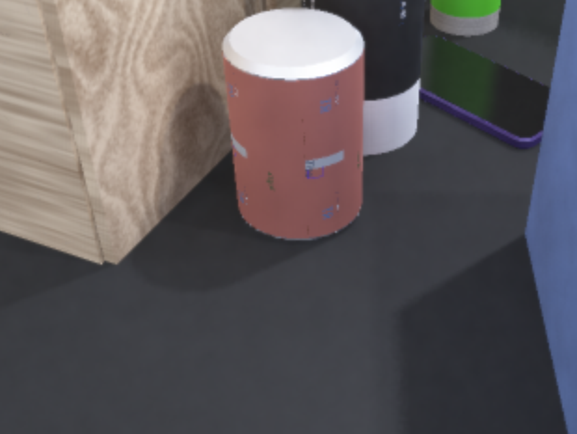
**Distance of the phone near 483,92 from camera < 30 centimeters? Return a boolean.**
False

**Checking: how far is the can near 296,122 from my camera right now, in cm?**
46.5 centimeters.

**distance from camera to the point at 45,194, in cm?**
49.5 centimeters.

